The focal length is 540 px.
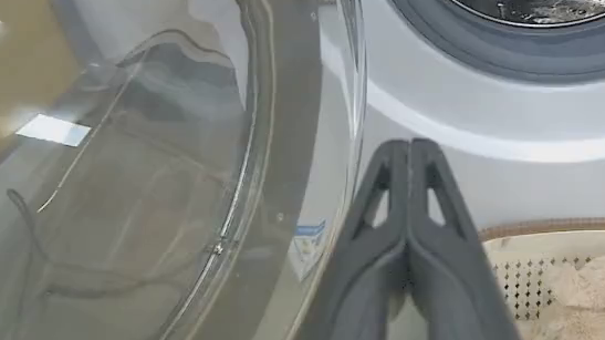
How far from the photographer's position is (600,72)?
1.444 ft

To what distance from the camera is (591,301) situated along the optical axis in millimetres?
492

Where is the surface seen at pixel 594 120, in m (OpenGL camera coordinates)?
(0.274, 0.045, -0.471)

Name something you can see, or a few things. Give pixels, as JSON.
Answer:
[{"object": "door", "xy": [50, 127]}]

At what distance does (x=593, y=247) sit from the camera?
532mm

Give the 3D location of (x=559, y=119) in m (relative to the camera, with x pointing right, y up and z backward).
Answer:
(0.242, 0.047, -0.480)

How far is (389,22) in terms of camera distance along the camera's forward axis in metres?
0.457

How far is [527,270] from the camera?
563mm

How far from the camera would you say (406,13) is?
17.65 inches

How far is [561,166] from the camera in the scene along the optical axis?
1.633 ft

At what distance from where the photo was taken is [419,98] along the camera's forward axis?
0.502 meters
